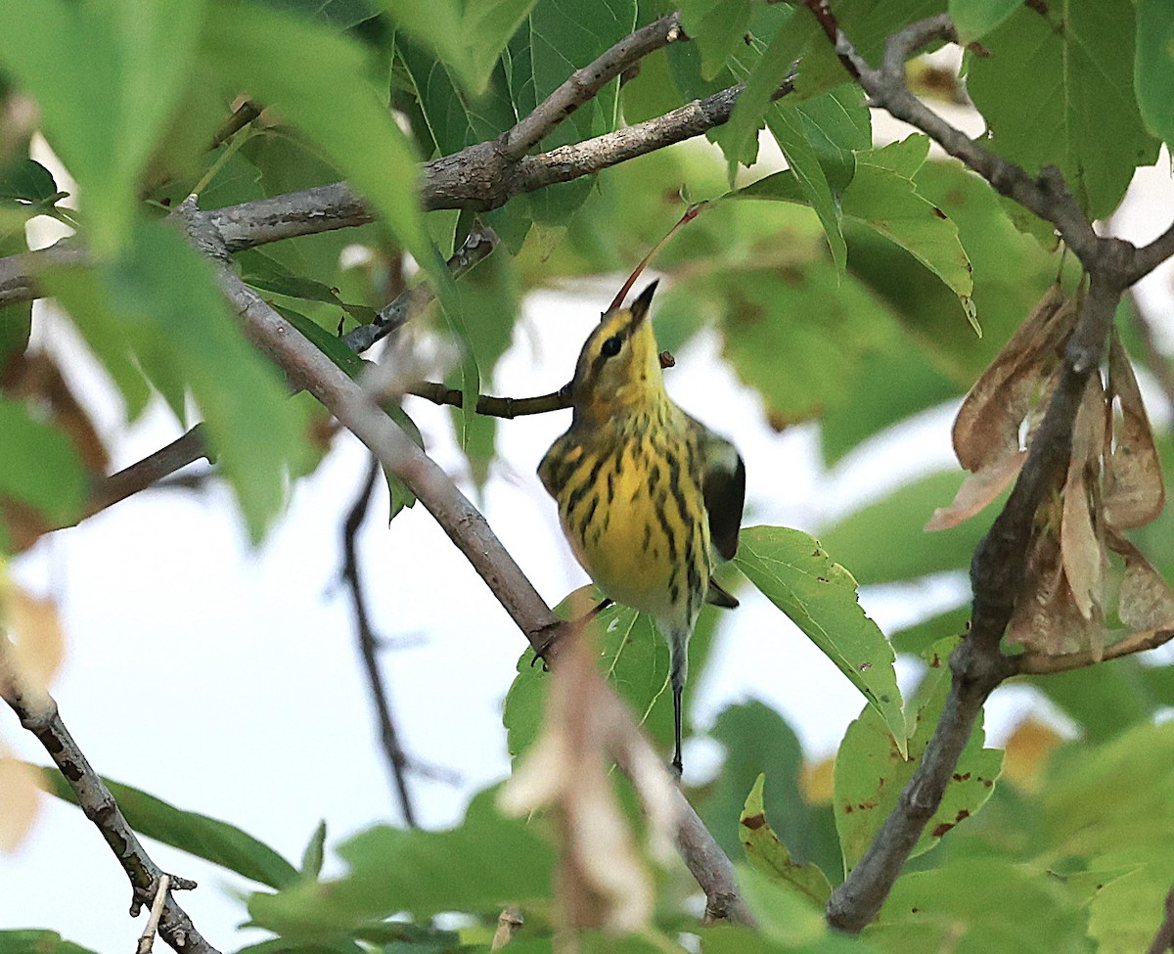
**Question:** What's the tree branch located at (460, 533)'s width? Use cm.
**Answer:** 1.0 centimeters.

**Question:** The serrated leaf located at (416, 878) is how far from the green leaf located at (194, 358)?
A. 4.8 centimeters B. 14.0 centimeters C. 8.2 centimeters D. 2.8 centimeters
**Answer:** B

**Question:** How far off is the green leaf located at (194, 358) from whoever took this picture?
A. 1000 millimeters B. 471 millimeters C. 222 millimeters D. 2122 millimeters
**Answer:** B

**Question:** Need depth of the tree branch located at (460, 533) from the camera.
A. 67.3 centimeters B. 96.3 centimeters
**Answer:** A

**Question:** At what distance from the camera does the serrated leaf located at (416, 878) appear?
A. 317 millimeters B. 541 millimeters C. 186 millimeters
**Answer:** B

